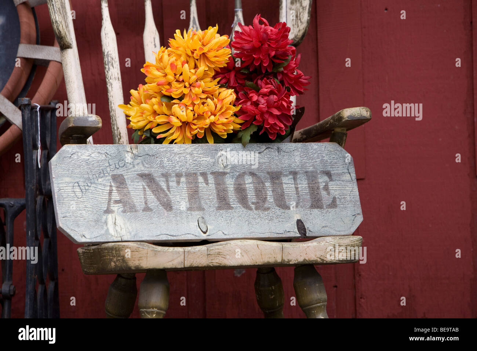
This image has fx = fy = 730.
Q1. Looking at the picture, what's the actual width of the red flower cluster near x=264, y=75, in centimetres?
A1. Roughly 16.4 centimetres.

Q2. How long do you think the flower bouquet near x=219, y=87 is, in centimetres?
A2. around 30.5 centimetres

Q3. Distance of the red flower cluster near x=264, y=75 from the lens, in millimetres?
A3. Somewhere near 1284 millimetres.

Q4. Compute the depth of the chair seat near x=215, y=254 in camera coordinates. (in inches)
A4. Roughly 44.2 inches.

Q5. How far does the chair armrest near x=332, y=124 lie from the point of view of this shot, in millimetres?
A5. Close to 1252 millimetres.

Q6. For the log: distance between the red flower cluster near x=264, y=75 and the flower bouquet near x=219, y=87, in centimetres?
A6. Somewhere around 8.2 centimetres.

